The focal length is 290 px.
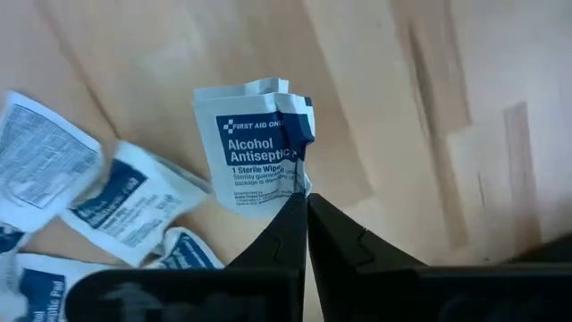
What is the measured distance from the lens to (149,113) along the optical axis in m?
0.123

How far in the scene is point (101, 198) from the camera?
128 mm

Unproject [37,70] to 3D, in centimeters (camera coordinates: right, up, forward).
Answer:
(-9.6, 3.4, 11.2)

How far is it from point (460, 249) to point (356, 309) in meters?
0.143

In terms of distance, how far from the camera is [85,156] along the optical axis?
123 millimetres

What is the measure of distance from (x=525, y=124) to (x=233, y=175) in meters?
0.150

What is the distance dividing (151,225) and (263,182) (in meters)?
0.063

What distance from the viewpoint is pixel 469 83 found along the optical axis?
0.136 m

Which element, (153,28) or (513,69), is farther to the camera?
(513,69)

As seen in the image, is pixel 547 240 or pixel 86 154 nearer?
pixel 86 154

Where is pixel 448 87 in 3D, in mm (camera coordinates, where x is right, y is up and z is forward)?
(76, 33, 135)

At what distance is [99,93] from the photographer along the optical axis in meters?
0.118

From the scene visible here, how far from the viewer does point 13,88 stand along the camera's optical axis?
0.113 metres

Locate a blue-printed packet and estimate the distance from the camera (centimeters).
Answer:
[256,152], 9.7 centimeters

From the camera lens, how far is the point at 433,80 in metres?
0.133

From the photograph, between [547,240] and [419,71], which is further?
[547,240]

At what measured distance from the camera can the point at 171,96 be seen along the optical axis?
121 millimetres

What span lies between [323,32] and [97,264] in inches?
5.95
